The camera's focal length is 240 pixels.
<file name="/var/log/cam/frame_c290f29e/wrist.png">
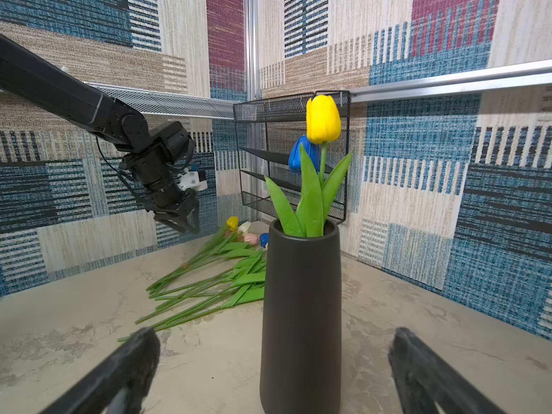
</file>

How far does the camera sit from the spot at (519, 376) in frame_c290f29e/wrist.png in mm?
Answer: 333 mm
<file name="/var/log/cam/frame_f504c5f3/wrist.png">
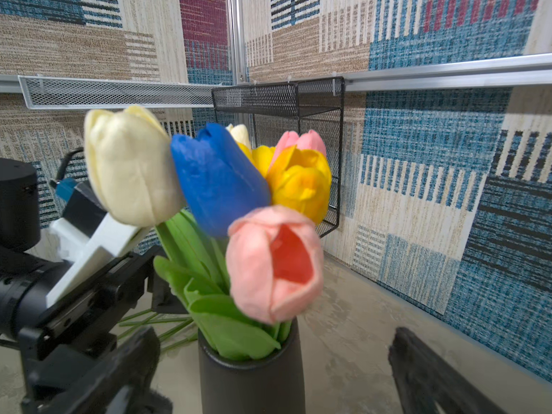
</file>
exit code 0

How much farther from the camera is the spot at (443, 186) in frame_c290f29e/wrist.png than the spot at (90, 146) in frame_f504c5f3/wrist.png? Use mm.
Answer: 413 mm
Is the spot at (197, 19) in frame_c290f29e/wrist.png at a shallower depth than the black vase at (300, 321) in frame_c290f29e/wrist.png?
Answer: nope
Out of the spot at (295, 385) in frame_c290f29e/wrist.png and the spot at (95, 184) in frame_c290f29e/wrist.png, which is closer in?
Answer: the spot at (295, 385) in frame_c290f29e/wrist.png
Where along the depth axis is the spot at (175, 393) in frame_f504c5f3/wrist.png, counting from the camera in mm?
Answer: 334 mm
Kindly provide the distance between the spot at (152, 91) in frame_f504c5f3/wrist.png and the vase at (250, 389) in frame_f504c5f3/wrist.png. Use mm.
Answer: 637 mm
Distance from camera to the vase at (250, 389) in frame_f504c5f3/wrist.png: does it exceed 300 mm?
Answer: nope
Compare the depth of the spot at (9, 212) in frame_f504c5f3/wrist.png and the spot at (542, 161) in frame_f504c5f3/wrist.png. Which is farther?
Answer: the spot at (542, 161) in frame_f504c5f3/wrist.png
